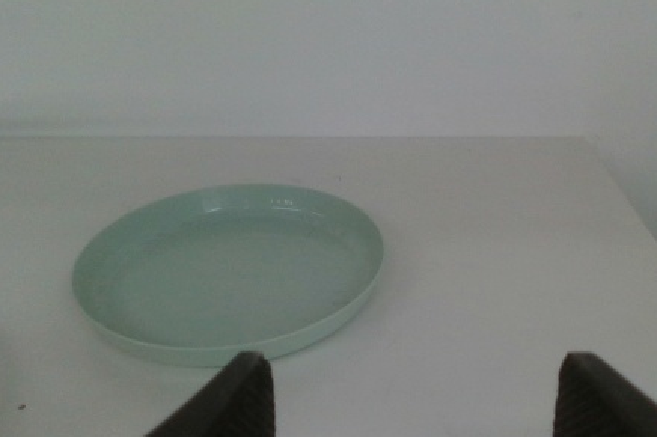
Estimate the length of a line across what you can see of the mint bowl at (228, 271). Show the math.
Actual size ≈ 18.6 cm
Edges: (75, 296), (384, 252)
Size in pixels = sqrt((384 - 75)^2 + (296 - 252)^2) = 312 px
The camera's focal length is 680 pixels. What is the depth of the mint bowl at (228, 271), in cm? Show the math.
Depth = focal length * actual size / size in pixels = 680 * 18.6 / 312 = 40.5 cm
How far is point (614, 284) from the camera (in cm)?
43.9
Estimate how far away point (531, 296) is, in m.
0.427
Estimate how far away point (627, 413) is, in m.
0.092
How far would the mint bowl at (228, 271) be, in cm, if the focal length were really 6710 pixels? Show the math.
Depth = focal length * actual size / size in pixels = 6710 * 18.6 / 312 = 400.0 cm
